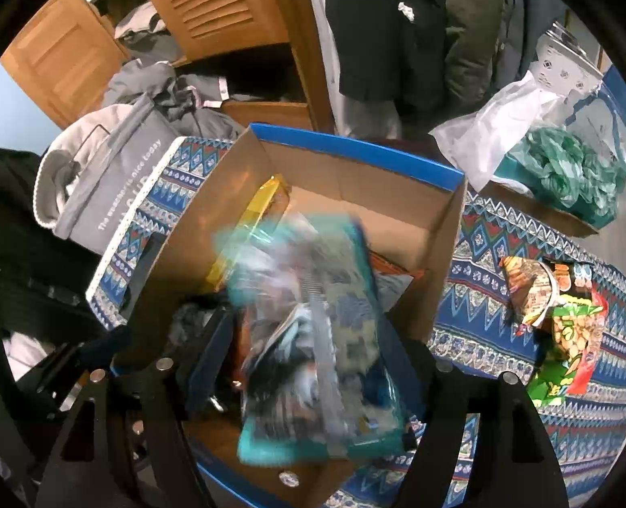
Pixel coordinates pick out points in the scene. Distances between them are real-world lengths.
Prompt: Find the distance between point (336, 406) and point (141, 311). Tell me briefly.
Response: Straight line: 20.8cm.

Prompt: Compute the depth of point (325, 128) in camera coordinates. Tell me briefly.
Response: Approximately 70.2cm.

Prompt: How far away from the viewer does point (438, 321) sit? Tell me briefly.
Response: Maybe 22.1cm.

Prompt: How far apart, point to point, are point (132, 248) and point (361, 73)? Tell me briefly.
Response: 52.2cm or so.

